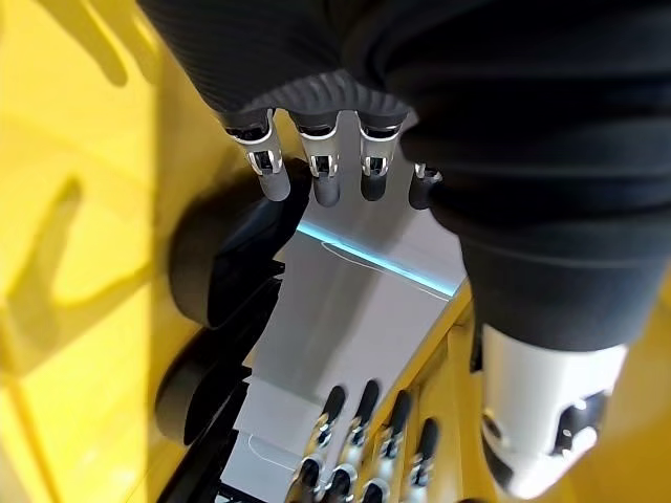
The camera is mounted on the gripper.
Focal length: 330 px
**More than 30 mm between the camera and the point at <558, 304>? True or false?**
True

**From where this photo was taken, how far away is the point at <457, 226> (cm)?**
About 6.2 cm.

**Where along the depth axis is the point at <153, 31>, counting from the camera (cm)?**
About 16.3 cm.

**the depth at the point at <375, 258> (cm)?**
It's roughly 77.1 cm from the lens.

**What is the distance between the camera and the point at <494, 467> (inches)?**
About 3.1 in from the camera.

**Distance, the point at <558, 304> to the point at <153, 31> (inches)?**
About 8.2 in apart.

